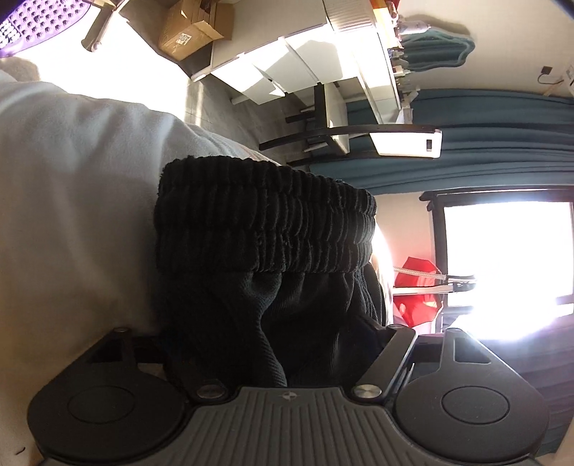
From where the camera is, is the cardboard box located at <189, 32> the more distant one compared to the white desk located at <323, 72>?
no
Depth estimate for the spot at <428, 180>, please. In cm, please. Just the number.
162.2
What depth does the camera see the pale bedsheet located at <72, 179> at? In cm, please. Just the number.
9.1
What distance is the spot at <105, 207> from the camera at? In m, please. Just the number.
0.107
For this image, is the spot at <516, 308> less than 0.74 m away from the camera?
no
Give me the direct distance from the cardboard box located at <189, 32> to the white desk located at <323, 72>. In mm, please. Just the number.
573
